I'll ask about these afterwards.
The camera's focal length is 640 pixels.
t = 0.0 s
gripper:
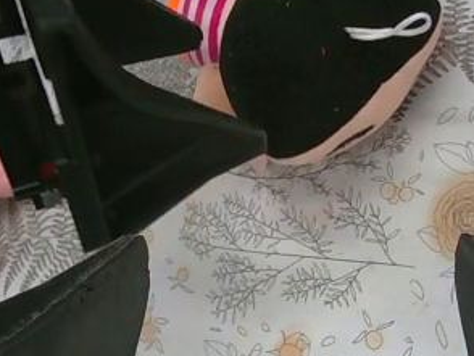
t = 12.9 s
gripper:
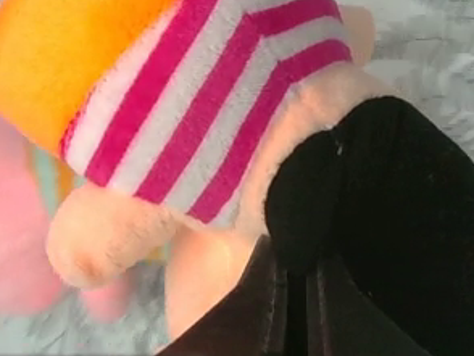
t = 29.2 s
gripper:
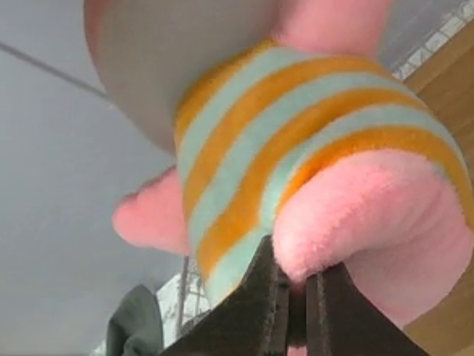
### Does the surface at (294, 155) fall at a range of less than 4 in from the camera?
No.

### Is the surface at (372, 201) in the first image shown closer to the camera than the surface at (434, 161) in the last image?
No.

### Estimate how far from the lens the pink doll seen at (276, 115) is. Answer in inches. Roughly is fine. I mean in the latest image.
~6 in.

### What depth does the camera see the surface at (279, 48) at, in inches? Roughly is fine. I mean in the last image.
~6 in.

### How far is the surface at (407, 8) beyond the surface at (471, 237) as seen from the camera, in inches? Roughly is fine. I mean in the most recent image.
~9 in.

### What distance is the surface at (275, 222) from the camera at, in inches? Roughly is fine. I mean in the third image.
~5 in.

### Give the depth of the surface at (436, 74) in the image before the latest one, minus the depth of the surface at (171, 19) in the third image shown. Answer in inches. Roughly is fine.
4 in.

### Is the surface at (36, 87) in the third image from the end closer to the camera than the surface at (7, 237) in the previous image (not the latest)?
Yes.

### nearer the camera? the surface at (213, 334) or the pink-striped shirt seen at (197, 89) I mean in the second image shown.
The surface at (213, 334).

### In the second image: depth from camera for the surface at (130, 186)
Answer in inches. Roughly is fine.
~5 in.

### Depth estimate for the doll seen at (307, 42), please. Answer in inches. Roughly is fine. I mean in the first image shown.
~11 in.

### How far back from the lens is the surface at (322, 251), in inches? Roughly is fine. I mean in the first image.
~13 in.

